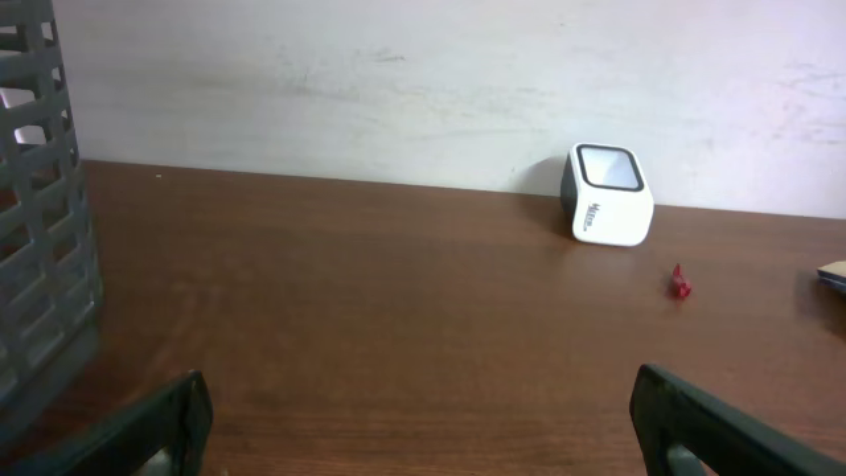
- How far is the grey basket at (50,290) from me, looking through this camera, in m?
- 0.255 metres, roughly.
- Which direction and how far sideways to align the fingertips with the grey basket, in m?
- About 0.224 metres to the left.
